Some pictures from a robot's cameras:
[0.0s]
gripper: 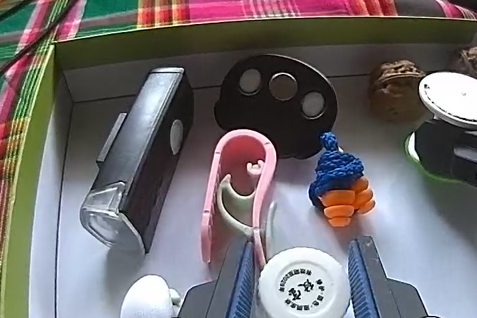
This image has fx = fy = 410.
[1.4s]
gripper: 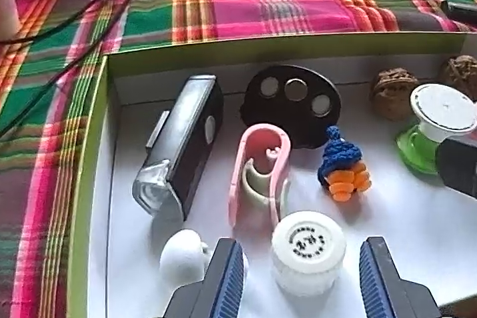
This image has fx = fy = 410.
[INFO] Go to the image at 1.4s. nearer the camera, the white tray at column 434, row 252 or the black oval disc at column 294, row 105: white tray
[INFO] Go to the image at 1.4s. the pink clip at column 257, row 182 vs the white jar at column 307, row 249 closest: white jar
